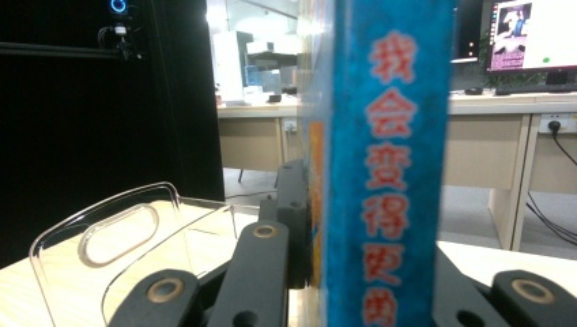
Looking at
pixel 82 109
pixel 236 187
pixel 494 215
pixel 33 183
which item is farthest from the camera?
pixel 236 187

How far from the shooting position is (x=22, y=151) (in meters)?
1.073

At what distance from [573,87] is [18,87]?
7.371 feet

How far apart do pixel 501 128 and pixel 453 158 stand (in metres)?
0.224

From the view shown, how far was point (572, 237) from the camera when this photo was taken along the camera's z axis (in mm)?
1451

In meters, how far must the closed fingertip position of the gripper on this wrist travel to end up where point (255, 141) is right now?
1.735

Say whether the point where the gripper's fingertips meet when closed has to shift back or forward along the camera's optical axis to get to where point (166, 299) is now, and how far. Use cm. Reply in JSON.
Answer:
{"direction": "back", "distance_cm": 5.7}

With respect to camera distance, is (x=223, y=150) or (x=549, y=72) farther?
(x=223, y=150)

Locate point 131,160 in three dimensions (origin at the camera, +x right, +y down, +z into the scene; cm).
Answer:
(-77.5, -1.7, 145.8)

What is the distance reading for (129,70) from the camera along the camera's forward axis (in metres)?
1.407

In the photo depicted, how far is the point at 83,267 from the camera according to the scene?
0.822 feet

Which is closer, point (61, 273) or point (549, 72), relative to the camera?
point (61, 273)

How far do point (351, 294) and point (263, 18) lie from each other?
438.8cm

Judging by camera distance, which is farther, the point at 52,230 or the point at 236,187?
the point at 236,187

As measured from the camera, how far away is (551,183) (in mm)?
1266

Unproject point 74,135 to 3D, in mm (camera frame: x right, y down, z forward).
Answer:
(-892, -117, 1225)

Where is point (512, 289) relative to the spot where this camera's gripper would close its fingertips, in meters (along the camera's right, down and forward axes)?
(0.035, 0.018, -0.056)

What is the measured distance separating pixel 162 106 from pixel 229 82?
6.819 ft

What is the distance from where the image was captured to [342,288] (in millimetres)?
44

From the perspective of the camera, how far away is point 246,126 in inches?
71.70

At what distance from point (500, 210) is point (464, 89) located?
2.269 ft

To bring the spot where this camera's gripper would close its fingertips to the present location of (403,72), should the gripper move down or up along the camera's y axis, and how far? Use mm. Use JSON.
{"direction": "up", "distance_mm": 18}

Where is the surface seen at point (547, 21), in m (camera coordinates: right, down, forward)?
(1.217, -0.667, 1.380)

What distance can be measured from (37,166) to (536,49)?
88.68 inches

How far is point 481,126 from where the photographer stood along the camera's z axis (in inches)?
51.36

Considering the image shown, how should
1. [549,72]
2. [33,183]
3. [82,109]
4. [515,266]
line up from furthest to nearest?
[549,72] > [82,109] > [33,183] > [515,266]

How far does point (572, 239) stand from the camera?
1.440 m
